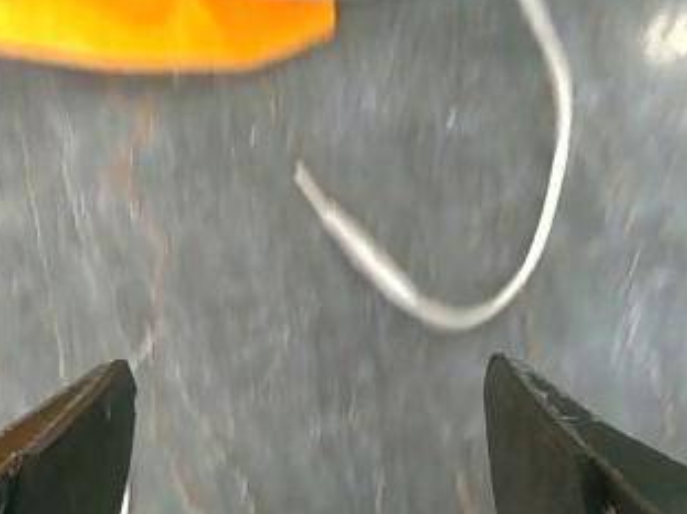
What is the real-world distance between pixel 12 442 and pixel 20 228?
249 mm

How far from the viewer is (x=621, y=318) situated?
26.6 centimetres

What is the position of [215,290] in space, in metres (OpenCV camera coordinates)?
(-0.046, 0.012, 0.309)

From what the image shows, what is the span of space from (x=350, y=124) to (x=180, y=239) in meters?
0.075

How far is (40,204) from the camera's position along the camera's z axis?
13.14 inches

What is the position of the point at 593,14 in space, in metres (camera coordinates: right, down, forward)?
(0.077, -0.075, 0.271)

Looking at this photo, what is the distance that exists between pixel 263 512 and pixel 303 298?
7.7 centimetres

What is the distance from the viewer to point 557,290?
10.71 inches

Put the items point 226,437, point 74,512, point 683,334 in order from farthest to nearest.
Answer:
point 226,437 → point 683,334 → point 74,512

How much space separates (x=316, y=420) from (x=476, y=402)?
0.055 meters

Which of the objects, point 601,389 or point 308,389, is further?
point 308,389

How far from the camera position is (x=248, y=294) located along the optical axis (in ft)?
1.000

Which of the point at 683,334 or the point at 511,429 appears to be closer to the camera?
the point at 511,429

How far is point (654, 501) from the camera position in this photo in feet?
0.292

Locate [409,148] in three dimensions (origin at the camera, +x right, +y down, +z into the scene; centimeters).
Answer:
(2.2, -3.6, 28.8)

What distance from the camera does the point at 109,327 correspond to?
323 millimetres

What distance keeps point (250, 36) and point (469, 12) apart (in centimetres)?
7.5

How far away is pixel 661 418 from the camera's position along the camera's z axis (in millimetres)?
261

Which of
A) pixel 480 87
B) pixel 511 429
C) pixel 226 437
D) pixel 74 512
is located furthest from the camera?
pixel 226 437

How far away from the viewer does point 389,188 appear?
29.0 centimetres

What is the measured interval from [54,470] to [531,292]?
7.69 inches

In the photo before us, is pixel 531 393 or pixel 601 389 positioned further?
pixel 601 389

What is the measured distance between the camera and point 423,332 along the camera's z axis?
0.935 feet
